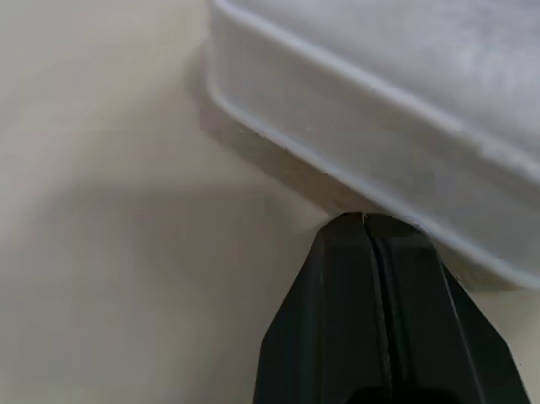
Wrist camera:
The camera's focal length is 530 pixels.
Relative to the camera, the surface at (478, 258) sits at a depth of 3 inches.
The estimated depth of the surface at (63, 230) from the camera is 4 inches.
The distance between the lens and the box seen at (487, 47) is 3 inches.
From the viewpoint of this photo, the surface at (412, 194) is 3 inches away.
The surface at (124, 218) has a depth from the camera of 4 inches.
